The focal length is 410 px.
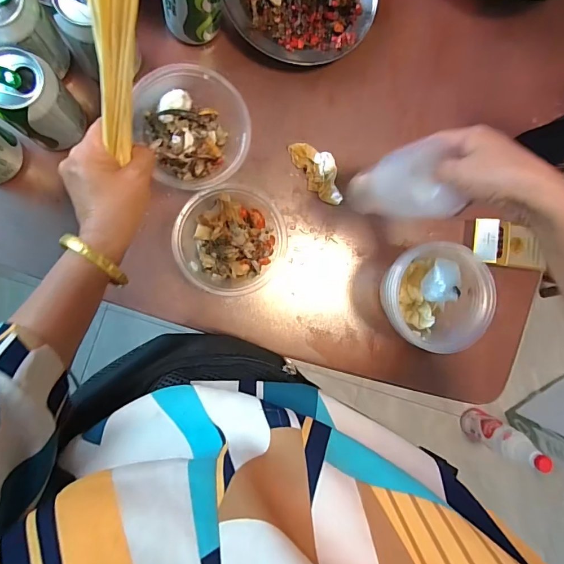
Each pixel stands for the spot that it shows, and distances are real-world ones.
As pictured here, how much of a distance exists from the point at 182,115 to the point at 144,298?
20.7 centimetres

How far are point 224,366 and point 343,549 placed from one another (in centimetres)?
18.5

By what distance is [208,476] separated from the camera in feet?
0.711

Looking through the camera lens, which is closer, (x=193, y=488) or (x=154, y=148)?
(x=193, y=488)

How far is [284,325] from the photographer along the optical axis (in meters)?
0.502

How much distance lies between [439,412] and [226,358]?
1188 mm

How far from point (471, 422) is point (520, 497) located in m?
0.289

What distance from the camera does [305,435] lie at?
0.778ft

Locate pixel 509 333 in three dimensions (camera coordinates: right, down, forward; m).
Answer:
(0.295, 0.065, 0.546)

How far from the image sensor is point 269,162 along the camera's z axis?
0.489 m

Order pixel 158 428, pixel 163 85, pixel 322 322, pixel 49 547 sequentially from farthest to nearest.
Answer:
pixel 322 322 > pixel 163 85 > pixel 158 428 > pixel 49 547

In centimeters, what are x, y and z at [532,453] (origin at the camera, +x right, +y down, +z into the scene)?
(66.3, 44.8, 113.9)

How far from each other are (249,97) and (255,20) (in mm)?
90

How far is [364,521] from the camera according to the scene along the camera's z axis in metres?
0.202

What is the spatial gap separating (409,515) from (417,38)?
1.789 feet

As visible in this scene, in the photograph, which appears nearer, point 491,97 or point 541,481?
point 491,97

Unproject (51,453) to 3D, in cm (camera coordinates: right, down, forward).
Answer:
(-16.9, 12.4, 30.6)

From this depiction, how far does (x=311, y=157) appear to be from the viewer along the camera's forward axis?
1.615ft

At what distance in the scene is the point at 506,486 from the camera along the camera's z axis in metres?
1.416

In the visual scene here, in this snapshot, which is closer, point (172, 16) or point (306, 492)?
point (306, 492)

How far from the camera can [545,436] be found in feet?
4.192

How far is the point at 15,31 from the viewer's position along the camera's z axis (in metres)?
0.346

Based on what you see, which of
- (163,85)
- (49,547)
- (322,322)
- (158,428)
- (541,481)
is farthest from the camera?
(541,481)
